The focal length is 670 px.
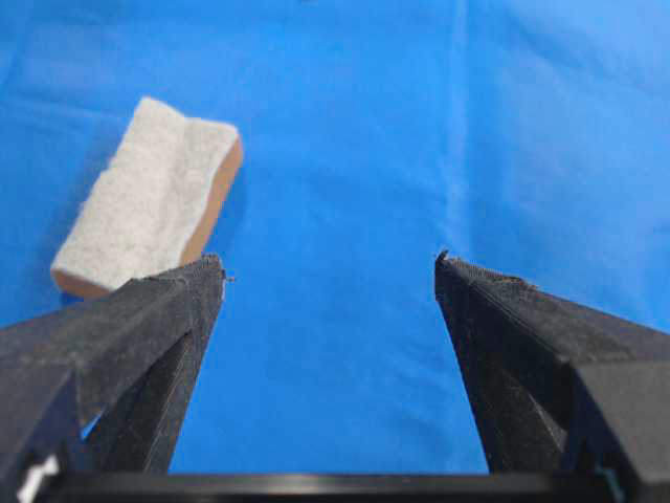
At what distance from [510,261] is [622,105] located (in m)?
0.151

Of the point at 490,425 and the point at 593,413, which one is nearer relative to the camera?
the point at 593,413

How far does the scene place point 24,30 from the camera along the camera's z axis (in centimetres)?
38.7

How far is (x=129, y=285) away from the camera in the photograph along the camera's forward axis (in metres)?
0.134

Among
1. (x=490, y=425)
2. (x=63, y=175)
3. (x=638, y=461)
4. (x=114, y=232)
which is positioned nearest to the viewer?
(x=638, y=461)

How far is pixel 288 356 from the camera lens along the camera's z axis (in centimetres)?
31.4

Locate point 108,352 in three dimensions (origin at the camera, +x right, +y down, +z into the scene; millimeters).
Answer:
(-32, 16, 100)

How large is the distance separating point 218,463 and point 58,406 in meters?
0.210

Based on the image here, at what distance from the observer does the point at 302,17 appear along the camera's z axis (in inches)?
16.70

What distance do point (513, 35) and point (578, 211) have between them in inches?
5.47

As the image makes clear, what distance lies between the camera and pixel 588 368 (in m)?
0.092

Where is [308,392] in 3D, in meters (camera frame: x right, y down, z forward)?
(-0.007, 0.067, 0.308)

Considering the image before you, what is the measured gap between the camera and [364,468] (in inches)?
11.58

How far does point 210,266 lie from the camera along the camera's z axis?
0.502ft

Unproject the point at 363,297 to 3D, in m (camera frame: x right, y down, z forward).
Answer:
(0.020, 0.025, 0.334)

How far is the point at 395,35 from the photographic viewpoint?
1.404 feet

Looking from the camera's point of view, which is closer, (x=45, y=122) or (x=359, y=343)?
(x=359, y=343)

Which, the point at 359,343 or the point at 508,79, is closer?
the point at 359,343

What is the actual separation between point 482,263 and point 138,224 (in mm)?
176

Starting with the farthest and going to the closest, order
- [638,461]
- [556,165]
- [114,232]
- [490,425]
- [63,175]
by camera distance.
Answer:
[556,165] → [63,175] → [114,232] → [490,425] → [638,461]

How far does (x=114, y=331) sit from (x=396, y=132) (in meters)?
0.302

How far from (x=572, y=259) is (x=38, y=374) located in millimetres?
321

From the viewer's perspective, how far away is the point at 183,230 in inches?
12.12
